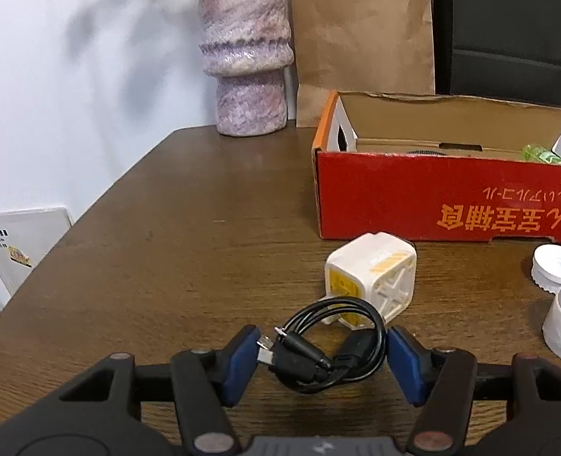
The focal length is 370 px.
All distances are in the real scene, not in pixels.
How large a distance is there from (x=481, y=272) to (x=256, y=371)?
0.533ft

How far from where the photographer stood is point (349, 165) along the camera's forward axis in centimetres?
24.2

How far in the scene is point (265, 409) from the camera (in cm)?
16.3

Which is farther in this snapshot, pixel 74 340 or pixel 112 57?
pixel 112 57

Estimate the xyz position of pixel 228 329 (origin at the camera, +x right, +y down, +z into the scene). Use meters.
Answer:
(-0.031, 0.059, 0.212)

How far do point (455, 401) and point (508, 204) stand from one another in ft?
0.704

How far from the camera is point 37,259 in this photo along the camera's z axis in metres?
0.866

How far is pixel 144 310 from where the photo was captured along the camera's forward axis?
0.232 metres

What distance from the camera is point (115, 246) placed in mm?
307

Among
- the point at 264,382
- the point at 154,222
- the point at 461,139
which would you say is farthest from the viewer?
the point at 461,139

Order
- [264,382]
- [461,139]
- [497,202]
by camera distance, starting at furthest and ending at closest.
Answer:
[461,139] > [497,202] > [264,382]

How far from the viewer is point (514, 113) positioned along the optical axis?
1.290 feet

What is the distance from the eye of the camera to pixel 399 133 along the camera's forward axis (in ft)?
1.460

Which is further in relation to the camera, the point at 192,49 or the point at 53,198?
the point at 53,198

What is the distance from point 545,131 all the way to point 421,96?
18.2cm

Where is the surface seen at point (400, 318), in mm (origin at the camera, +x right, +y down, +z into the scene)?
(69, 53, 204)

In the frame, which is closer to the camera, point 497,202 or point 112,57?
point 497,202

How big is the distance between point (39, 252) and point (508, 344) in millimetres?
1033

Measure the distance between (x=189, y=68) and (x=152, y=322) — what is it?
1.674 feet

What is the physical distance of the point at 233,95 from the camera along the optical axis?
19.85 inches

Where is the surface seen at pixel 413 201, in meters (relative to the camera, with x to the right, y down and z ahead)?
(0.092, -0.019, 0.248)

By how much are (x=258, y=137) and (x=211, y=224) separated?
0.795 ft

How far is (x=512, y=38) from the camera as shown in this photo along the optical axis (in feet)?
1.299
